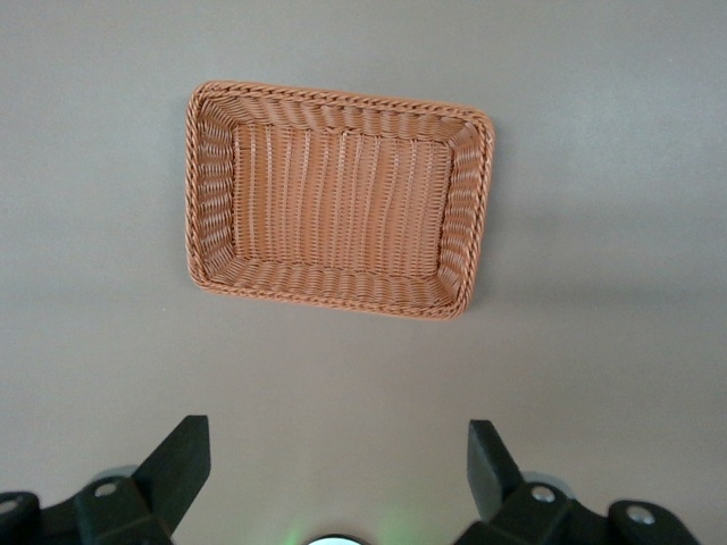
Q1. Please report the distance between the lens and the spot at (300, 438). Roughly is fine.
A1. around 25 in

Q2. Guess how far the spot at (345, 201) is from the lens. Roughly is fine.
A2. around 22 in

Q3. I want the one farther from the camera, the spot at (69, 526) or the spot at (304, 269).
A3. the spot at (304, 269)

Q4. Estimate how far from the lens the spot at (128, 76) is. Roughly is fine.
A4. around 21 in

